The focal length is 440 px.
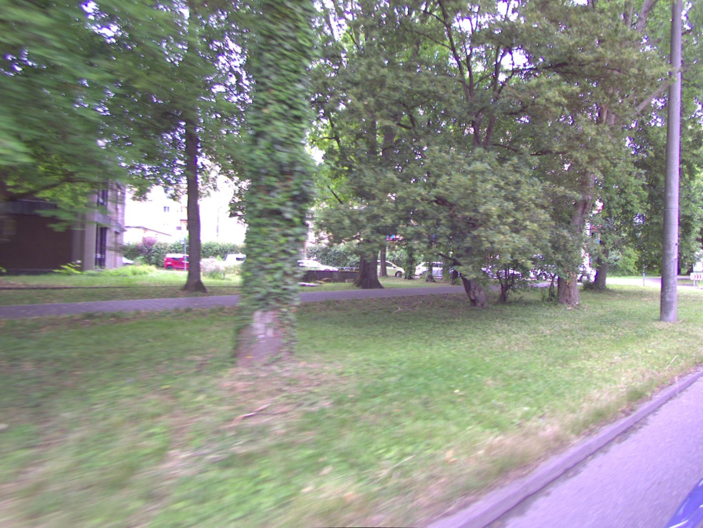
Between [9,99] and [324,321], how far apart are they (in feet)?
24.4

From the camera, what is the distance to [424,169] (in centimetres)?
834

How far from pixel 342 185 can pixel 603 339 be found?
5662 mm

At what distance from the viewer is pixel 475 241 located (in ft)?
24.9

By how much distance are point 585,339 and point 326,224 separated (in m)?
5.53

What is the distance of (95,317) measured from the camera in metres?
9.32

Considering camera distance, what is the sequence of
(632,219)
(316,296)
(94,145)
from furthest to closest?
(632,219), (316,296), (94,145)

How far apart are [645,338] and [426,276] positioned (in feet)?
68.6

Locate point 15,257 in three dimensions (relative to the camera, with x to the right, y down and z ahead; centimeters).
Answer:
(-1561, -30, 2095)

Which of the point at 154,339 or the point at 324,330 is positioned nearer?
the point at 154,339

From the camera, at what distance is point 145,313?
1018 centimetres

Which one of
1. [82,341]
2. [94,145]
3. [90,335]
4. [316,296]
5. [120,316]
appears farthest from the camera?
[316,296]

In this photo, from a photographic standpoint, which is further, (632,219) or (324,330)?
(632,219)

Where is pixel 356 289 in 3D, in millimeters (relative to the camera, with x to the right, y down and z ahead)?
(239, 1002, 17726)

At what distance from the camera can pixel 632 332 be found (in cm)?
863

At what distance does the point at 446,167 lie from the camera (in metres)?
8.55

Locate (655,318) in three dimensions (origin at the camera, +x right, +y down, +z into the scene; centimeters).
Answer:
(759, 130, 1060)

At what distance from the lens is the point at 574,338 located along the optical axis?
8.12 metres

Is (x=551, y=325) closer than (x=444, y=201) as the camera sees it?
No

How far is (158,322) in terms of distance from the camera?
9153mm

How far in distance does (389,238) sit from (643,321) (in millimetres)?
6646

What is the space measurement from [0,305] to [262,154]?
10.5 metres

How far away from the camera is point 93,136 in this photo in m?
4.33
